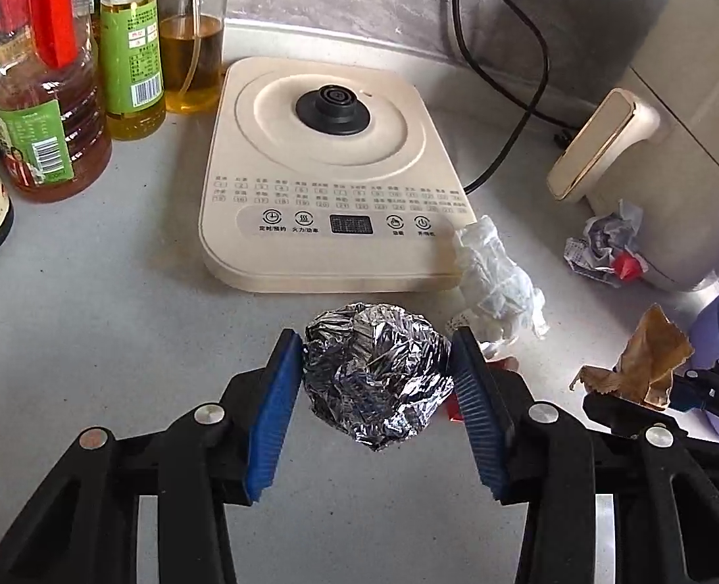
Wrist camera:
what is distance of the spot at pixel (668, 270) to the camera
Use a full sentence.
Looking through the camera, the spot at pixel (668, 270) is about 0.280 meters away.

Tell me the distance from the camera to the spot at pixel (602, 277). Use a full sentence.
The camera depth at the spot at pixel (602, 277) is 0.290 meters.

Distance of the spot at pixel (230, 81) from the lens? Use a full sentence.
Seen from the camera, the spot at pixel (230, 81) lies at a depth of 0.272 meters.

